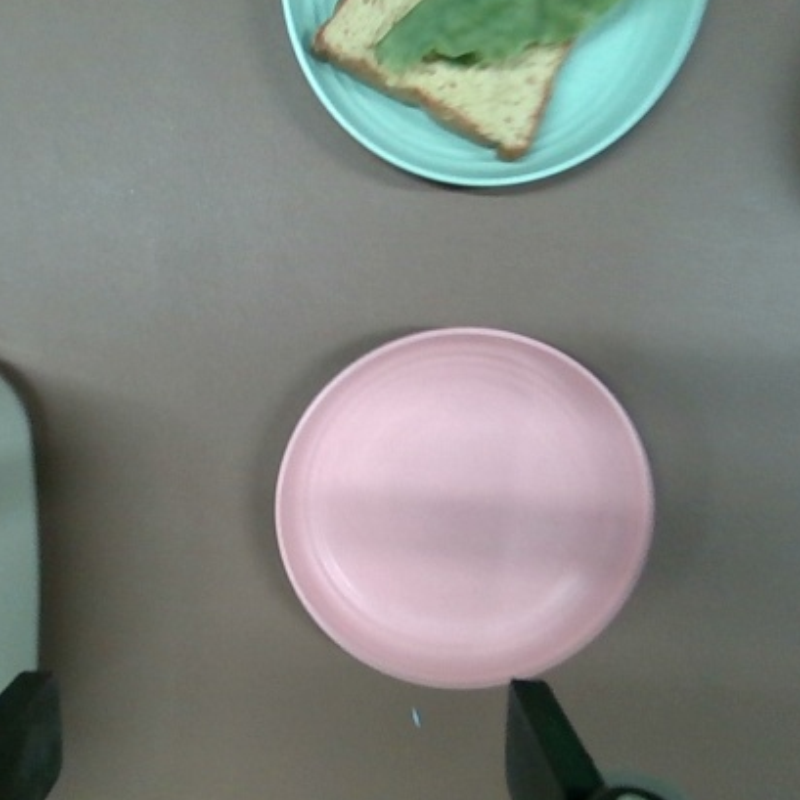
Fill the blank with right or left so the sentence is incorrect for the camera view: 'The gripper is not to the ___ of the slice near (493, 106).'
Left
Hit the light blue plate near (621, 67) from its right side, as seen in the image: would it move toward the picture's middle?
Yes
